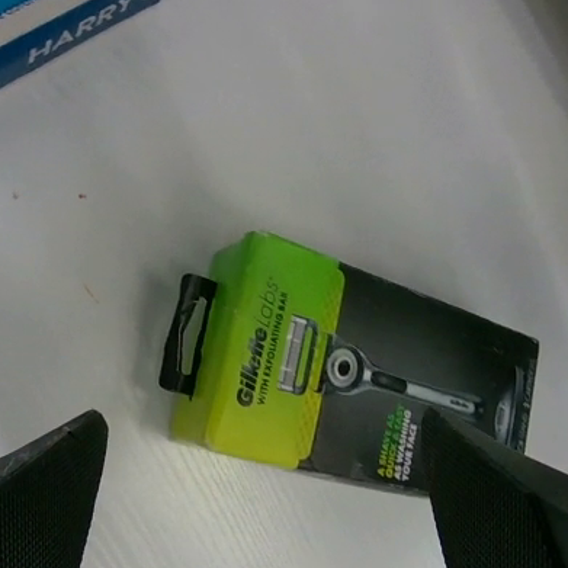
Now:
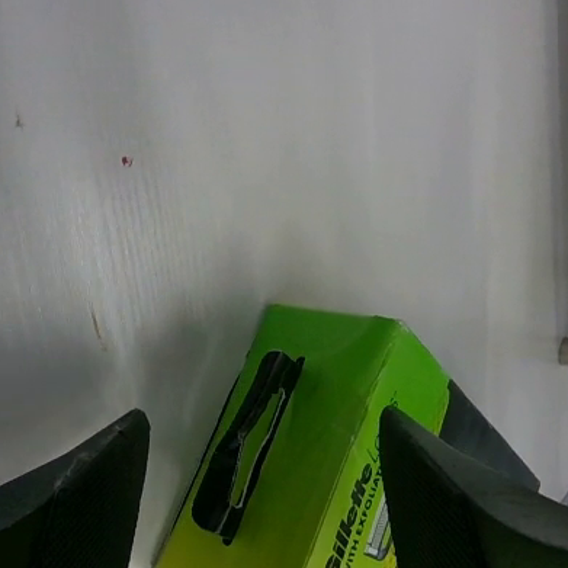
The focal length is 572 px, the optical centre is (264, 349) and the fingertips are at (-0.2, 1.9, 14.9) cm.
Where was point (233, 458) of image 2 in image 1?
[176, 345]
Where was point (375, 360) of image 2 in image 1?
[245, 260]
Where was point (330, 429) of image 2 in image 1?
[223, 309]
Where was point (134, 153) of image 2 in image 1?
[87, 190]
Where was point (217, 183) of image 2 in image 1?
[150, 189]
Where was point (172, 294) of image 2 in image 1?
[134, 261]
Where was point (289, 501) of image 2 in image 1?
[211, 361]
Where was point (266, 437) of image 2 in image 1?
[199, 329]
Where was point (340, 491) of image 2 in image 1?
[235, 346]
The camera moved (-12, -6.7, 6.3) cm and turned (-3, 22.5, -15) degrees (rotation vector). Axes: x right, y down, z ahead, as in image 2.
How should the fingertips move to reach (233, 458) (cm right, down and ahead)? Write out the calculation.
Same point in image 1: (176, 345)
Lens distortion: small
Without the rotation = (176, 345) rotated by (3, -22.5, 15) degrees = (-71, 253)
Parallax in x = -71 - 233 = -304 px
Pixels from centre = -71 - 264 = -335 px
Depth = (focal length * move right - pixels from centre * move ahead) / parallax = (572 * (-12) - (-335) * 6.3) / (-304) = (-6864 - (-2110.5)) / (-304) = -4753.5 / (-304) = 15.6 cm
Right of the camera = (x - centre x) * depth / focal length = (233 - 264) * 15.6 / 572 = -0.8 cm
Down from the camera = (y - centre y) * depth / focal length = (458 - 349) * 15.6 / 572 = 3.0 cm
Offset = (right, down, depth) - fingertips = (-0.8, 3.0, 15.6) - (-0.2, 1.9, 14.9) = (-0.6, 1.1, 0.7) cm
Between the fingers? maybe
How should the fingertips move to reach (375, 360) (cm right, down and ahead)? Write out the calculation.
Same point in image 1: (245, 260)
Lens distortion: small
Without the rotation = (245, 260) rotated by (3, -22.5, 15) degrees = (38, 186)
Parallax in x = 38 - 375 = -337 px
Pixels from centre = 38 - 264 = -226 px
Depth = (focal length * move right - pixels from centre * move ahead) / parallax = (572 * (-12) - (-226) * 6.3) / (-337) = (-6864 - (-1423.8)) / (-337) = -5440.2 / (-337) = 16.1 cm
Right of the camera = (x - centre x) * depth / focal length = (375 - 264) * 16.1 / 572 = 3.1 cm
Down from the camera = (y - centre y) * depth / focal length = (360 - 349) * 16.1 / 572 = 0.3 cm
Offset = (right, down, depth) - fingertips = (3.1, 0.3, 16.1) - (-0.2, 1.9, 14.9) = (3.3, -1.6, 1.2) cm
Between the fingers? no
